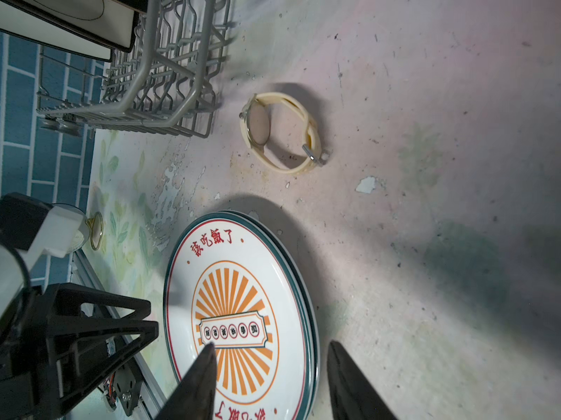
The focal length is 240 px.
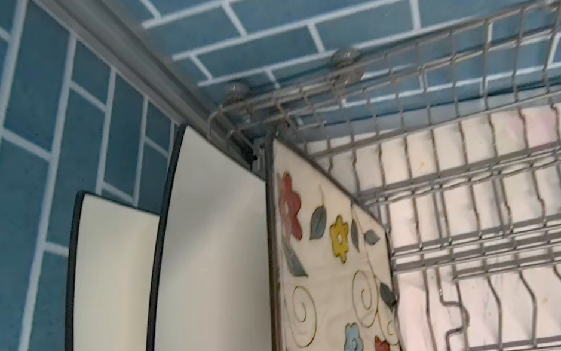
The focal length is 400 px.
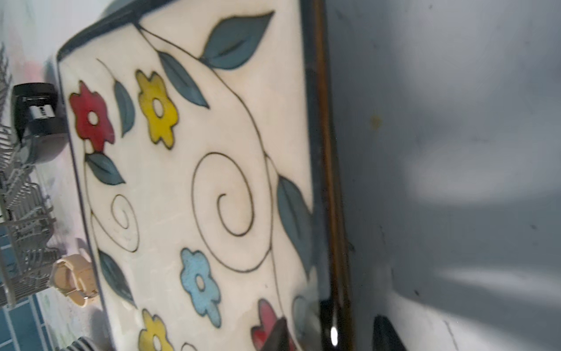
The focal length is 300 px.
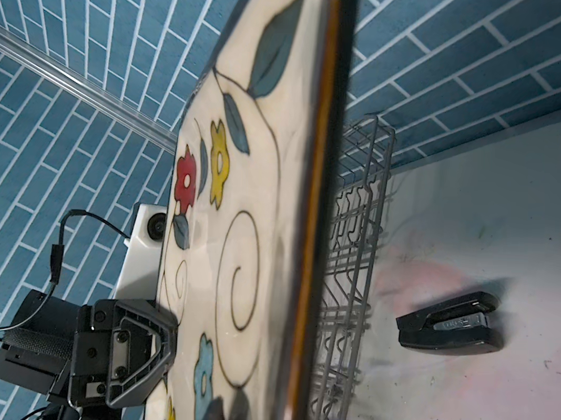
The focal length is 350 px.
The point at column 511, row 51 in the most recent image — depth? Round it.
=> Its depth is about 16 inches.
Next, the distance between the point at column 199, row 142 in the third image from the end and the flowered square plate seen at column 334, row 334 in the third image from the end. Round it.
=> ~6 inches
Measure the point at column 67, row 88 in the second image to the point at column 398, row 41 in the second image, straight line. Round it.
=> 11 inches or so.
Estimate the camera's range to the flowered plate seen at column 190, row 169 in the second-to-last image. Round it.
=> The depth is 5 inches.
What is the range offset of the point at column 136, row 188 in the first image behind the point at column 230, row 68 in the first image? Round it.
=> Close to 5 inches.
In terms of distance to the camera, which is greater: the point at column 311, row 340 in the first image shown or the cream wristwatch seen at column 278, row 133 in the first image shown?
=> The cream wristwatch seen at column 278, row 133 in the first image shown is the more distant one.
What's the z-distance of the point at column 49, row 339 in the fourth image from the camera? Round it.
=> I'd say 11 inches.
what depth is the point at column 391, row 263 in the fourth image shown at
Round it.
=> 20 inches, roughly.
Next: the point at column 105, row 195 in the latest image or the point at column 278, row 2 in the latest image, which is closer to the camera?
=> I'd say the point at column 278, row 2 in the latest image.
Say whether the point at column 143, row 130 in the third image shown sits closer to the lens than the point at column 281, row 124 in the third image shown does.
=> no
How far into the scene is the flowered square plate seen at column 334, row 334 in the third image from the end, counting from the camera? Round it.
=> Around 10 inches.
